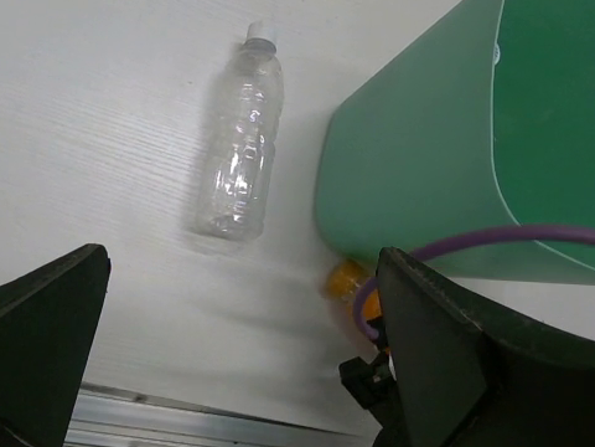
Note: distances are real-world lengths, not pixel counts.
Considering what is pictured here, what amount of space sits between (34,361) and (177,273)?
0.354m

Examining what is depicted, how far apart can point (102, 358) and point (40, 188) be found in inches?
6.25

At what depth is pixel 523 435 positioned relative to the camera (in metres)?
0.072

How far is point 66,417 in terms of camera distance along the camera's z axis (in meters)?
0.119

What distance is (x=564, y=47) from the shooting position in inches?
16.13

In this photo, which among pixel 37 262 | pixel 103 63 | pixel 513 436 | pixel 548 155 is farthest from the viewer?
pixel 548 155

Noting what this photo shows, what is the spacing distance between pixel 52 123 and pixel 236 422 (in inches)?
12.71

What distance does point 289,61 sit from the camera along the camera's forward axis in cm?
51.8

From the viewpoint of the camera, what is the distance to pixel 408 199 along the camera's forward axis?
349 mm

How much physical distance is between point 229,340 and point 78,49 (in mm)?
309

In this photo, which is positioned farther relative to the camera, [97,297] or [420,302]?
[97,297]

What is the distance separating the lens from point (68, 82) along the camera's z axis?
0.425 metres

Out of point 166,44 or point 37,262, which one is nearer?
point 37,262

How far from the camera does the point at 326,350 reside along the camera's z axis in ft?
1.646

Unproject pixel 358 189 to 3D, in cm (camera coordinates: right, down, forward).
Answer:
(5.1, -2.9, 41.9)

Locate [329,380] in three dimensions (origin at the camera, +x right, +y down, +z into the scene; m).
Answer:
(0.031, 0.157, 0.500)

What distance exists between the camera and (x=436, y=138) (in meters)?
0.316

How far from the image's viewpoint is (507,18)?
0.385 meters

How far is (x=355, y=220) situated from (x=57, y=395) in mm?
339

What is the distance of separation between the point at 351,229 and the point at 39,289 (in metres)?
0.354

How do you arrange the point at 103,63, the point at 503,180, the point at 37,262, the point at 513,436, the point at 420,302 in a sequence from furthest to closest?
the point at 503,180 → the point at 103,63 → the point at 37,262 → the point at 420,302 → the point at 513,436

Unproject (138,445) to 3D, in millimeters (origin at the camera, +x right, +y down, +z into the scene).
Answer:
(-140, 194, 423)
